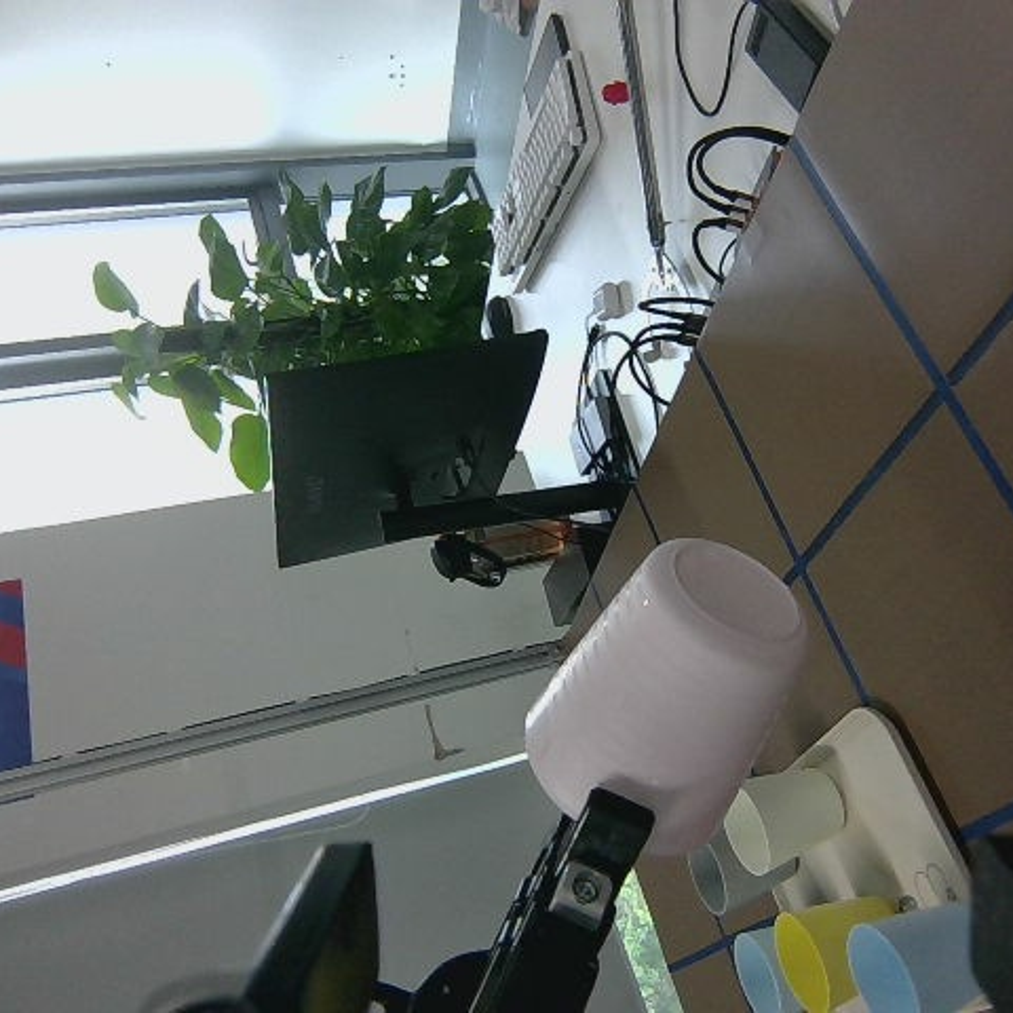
Would the pale blue cup @ (908, 959) have to shift right in the image to move horizontally toward the paper cup @ (659, 712)?
No
Scanning the image left to right, which of the paper cup @ (659, 712) or the pale blue cup @ (908, 959) would the arm reach last?
The pale blue cup
Treating the image as a 2D array with row 0 at the bottom, is the paper cup @ (659, 712) in a lower-numbered row than the pale blue cup @ (908, 959)?
No
